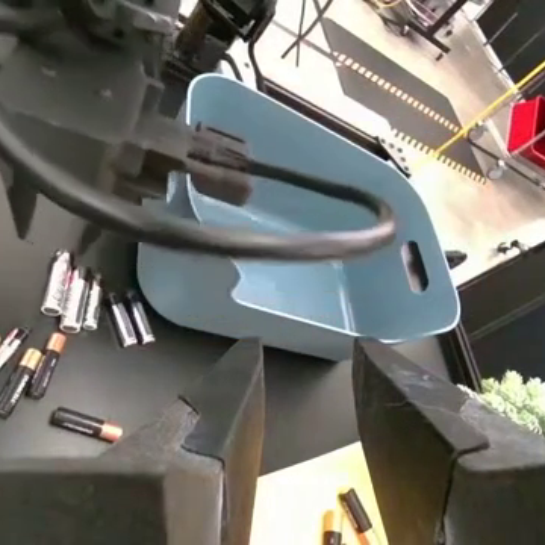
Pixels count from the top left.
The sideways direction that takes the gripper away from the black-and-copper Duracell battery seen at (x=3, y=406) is right.
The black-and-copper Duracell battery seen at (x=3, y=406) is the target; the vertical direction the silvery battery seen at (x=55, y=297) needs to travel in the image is down.
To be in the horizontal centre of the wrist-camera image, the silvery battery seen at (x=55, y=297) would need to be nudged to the right.
